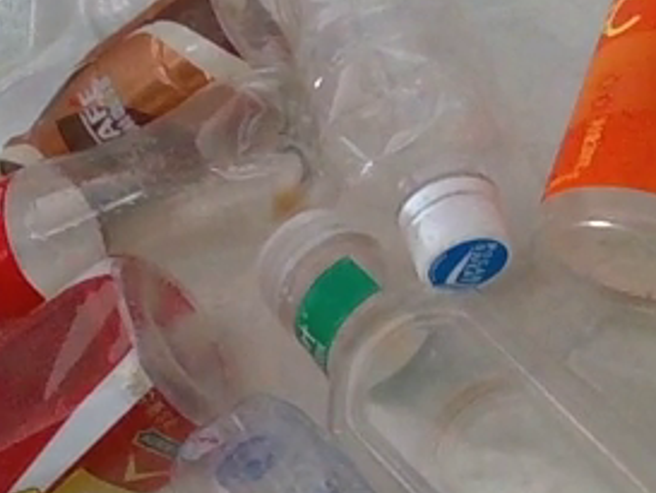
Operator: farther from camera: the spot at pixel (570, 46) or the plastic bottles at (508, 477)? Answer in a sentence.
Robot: It would be the spot at pixel (570, 46).
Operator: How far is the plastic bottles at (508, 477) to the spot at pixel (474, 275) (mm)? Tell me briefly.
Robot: About 78 mm apart.
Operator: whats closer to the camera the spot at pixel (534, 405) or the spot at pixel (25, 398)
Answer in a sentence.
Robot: The spot at pixel (534, 405) is closest.
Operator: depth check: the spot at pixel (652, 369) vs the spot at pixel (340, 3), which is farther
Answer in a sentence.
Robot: The farther one is the spot at pixel (340, 3).
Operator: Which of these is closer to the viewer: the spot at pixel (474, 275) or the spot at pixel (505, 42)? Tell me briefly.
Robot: The spot at pixel (474, 275), I think.
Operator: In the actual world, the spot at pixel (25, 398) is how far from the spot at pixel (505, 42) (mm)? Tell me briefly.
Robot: 216 mm
